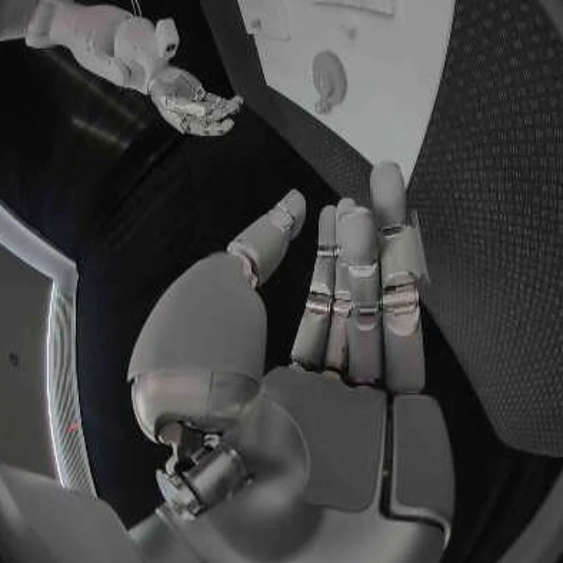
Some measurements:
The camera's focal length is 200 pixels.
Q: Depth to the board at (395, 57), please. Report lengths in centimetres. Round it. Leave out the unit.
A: 11
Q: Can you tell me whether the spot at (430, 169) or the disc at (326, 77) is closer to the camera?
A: spot at (430, 169)
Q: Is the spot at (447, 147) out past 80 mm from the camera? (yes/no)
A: Yes
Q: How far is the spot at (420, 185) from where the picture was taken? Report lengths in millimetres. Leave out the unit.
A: 184
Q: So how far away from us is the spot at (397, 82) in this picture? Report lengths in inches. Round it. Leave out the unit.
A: 5
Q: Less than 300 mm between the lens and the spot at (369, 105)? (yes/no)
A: Yes
